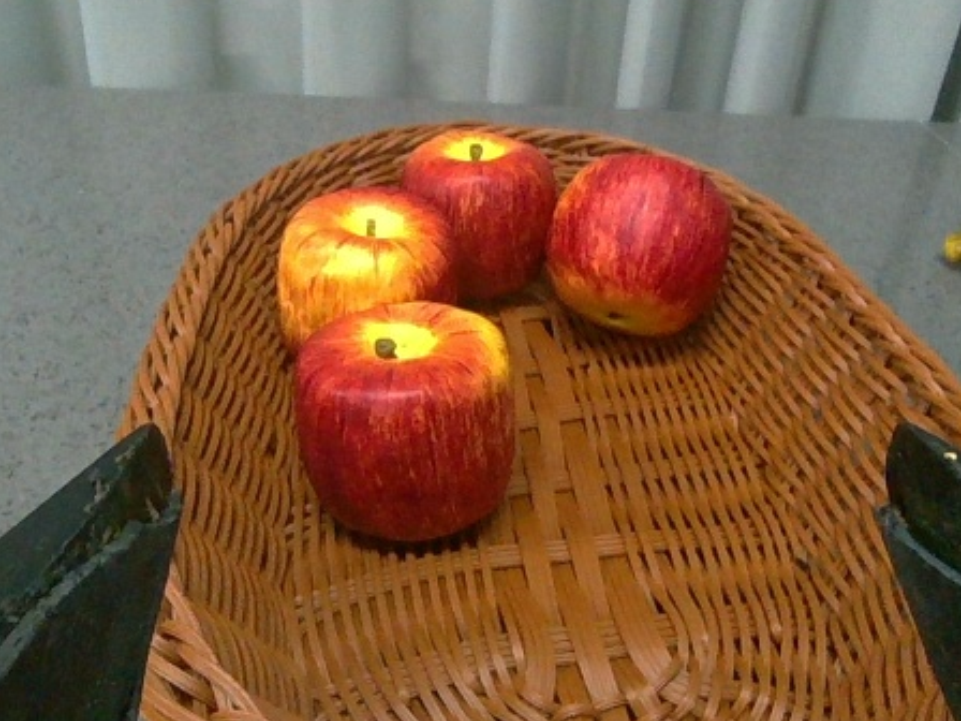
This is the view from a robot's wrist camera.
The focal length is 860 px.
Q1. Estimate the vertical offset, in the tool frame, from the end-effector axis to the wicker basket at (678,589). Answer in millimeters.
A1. 141 mm down

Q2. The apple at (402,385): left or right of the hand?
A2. Left

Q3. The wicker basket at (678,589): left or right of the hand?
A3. Right

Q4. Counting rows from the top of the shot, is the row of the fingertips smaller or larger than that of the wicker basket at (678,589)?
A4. Smaller

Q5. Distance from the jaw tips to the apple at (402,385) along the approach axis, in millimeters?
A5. Approx. 109 mm

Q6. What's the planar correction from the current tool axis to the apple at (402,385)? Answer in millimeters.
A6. 18 mm left and 79 mm down

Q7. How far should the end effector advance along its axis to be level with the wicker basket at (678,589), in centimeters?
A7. Approx. 9.2 cm

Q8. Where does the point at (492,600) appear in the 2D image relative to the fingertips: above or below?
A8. Below

